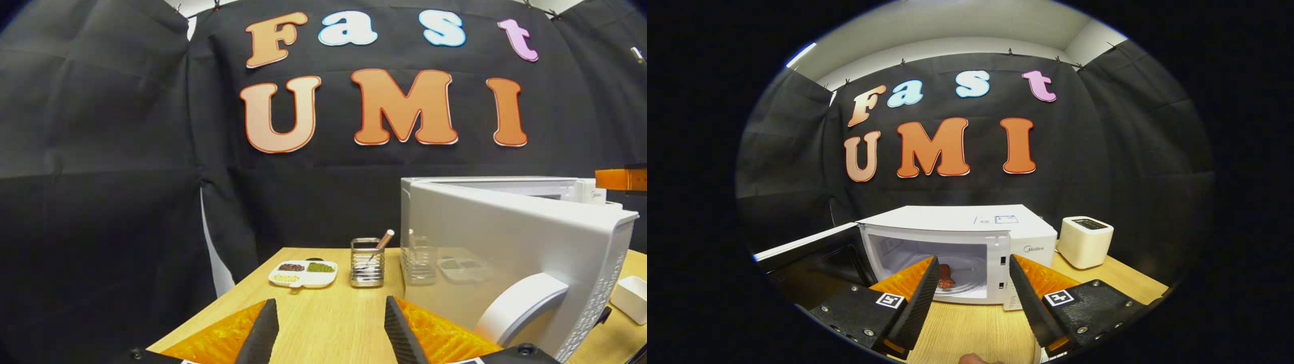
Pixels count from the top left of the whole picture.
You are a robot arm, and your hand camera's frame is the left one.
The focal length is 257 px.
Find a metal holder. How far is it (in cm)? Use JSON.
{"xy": [367, 263], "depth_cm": 57.7}
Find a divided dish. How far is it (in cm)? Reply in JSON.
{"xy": [303, 273], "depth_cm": 61.0}
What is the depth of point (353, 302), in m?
0.48
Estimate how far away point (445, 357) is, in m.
0.07
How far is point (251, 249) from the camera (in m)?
1.09
